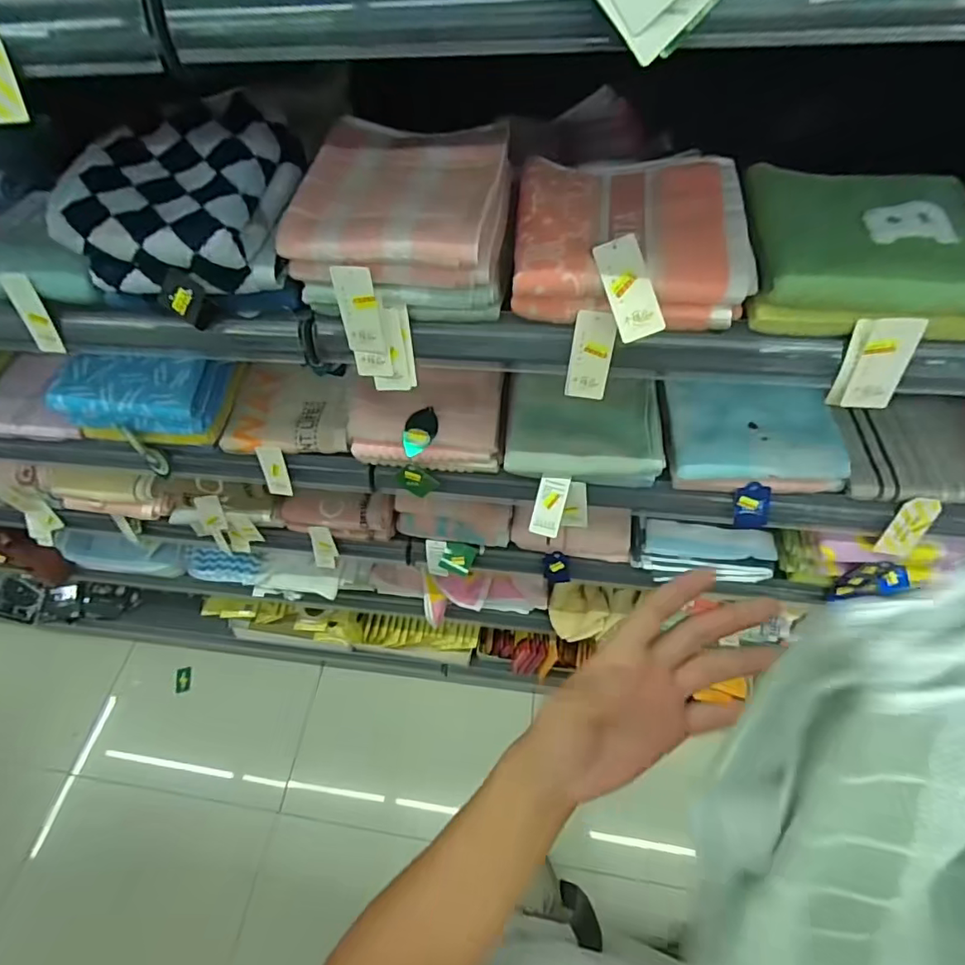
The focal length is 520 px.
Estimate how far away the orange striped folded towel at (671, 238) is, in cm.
46.4
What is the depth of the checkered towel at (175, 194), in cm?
47.9
